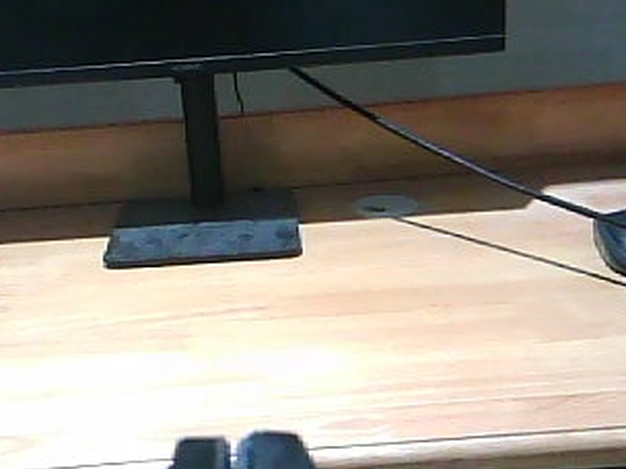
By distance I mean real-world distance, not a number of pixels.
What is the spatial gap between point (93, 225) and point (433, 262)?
33.6cm

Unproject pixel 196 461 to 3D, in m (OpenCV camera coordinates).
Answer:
(-0.012, 0.024, 0.106)

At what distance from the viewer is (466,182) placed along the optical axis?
1045mm

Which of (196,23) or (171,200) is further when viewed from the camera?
(171,200)

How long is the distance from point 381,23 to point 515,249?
0.219 m

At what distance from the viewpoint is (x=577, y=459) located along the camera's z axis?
0.587 m

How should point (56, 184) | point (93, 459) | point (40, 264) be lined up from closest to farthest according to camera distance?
point (93, 459) < point (40, 264) < point (56, 184)

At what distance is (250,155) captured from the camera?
41.19 inches

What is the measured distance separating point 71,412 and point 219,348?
0.393 ft

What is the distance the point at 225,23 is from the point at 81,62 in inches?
4.99

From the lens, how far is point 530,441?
58.3 centimetres

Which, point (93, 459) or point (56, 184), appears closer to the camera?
point (93, 459)

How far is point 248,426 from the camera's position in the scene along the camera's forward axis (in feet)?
1.985

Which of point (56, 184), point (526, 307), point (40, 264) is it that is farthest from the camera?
point (56, 184)

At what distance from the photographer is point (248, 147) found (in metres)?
1.044

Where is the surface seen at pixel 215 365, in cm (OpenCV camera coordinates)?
(-6.5, 8.8, 68.1)

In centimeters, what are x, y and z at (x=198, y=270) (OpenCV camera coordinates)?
(-9.5, 3.0, 85.1)

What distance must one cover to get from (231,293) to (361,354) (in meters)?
0.150

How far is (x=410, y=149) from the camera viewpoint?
1067mm

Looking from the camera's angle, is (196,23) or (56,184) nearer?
(196,23)

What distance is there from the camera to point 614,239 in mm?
819

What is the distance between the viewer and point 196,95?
95.8cm

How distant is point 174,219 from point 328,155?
0.189m
